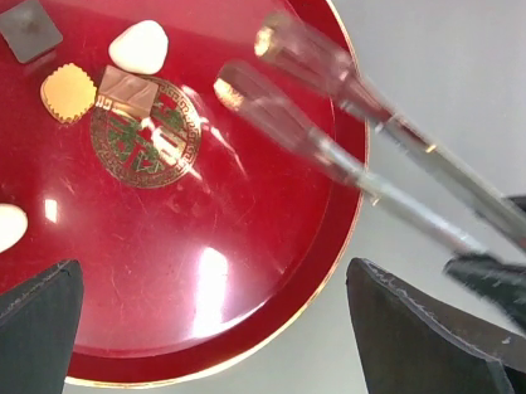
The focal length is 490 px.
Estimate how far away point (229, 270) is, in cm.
32.6
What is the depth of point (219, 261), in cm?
32.4
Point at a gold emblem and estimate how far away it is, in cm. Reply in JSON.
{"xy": [146, 154], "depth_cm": 30.5}
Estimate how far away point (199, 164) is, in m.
0.32
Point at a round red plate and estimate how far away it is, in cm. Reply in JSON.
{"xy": [201, 254], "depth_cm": 31.9}
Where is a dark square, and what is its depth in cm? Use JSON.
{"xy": [25, 25], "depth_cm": 26.2}
